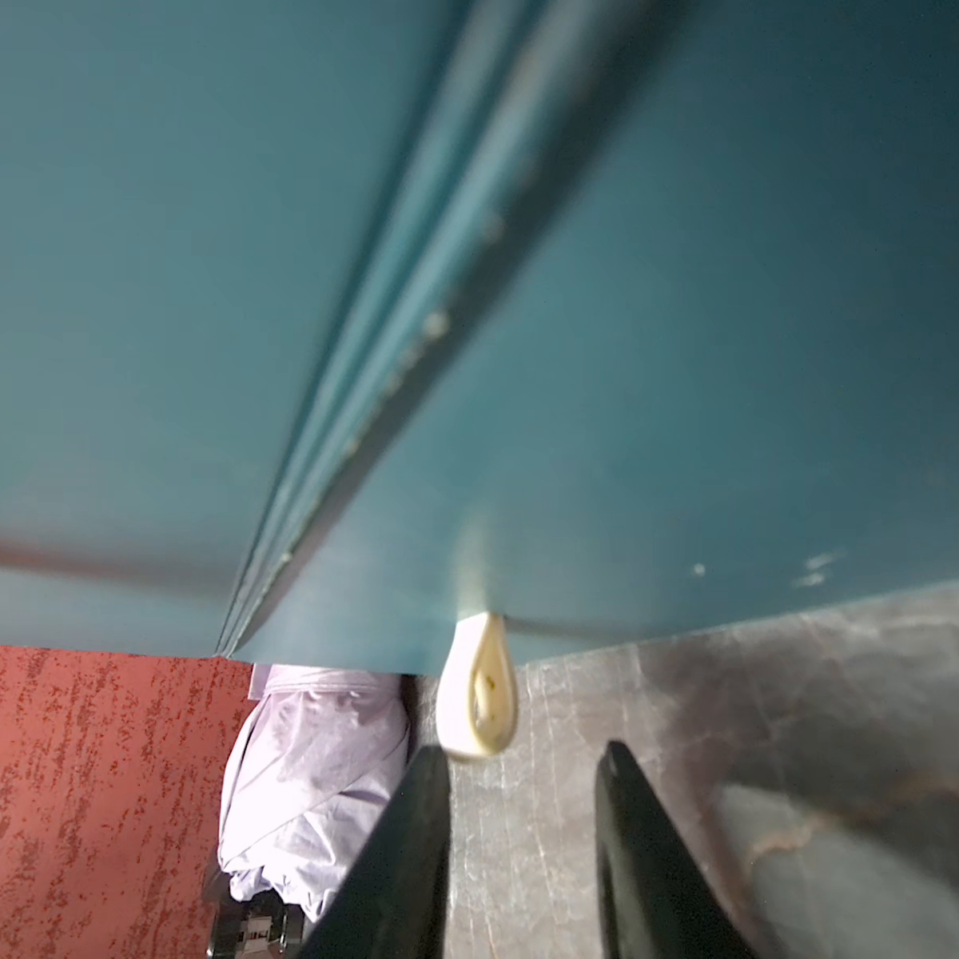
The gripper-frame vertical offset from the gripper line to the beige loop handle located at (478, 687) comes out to 0.013 metres up.
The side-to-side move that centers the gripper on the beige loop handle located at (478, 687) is 0.007 metres left.
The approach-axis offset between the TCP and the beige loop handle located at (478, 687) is 0.007 metres.
